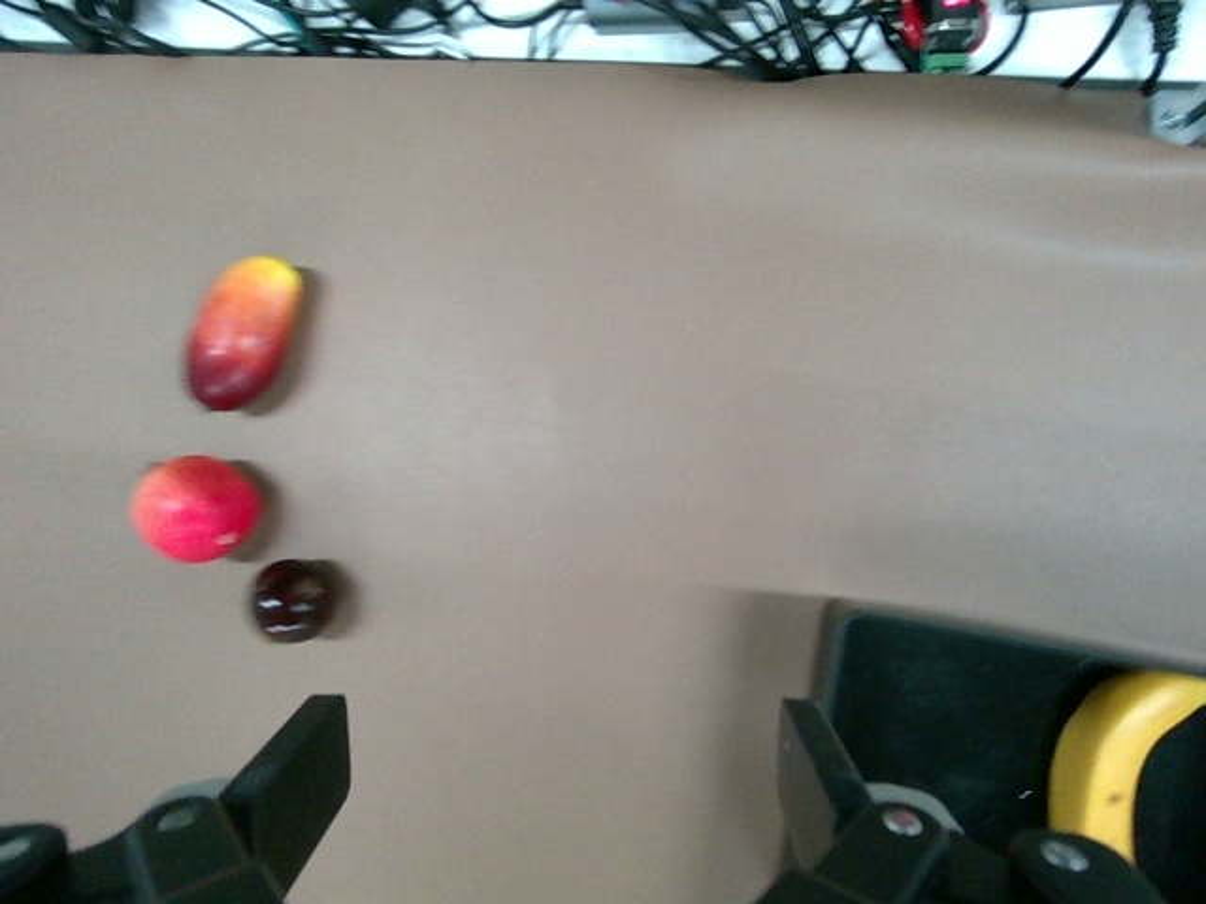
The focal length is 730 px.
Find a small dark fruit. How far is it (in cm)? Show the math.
Location: (293, 599)
Edges: (293, 560), (293, 641)
Span in the image = 641 − 560 = 81 px
Real span ≈ 5.7 cm
Distance = focal length × real span / span in the image = 730 × 5.7 / 81 = 51.4 cm
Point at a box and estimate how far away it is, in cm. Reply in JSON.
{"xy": [980, 690], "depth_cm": 49.1}
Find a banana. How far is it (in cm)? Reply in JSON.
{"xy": [1137, 744], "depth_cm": 44.9}
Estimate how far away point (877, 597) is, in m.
0.50
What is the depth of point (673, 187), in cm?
52.6
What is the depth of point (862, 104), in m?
0.51
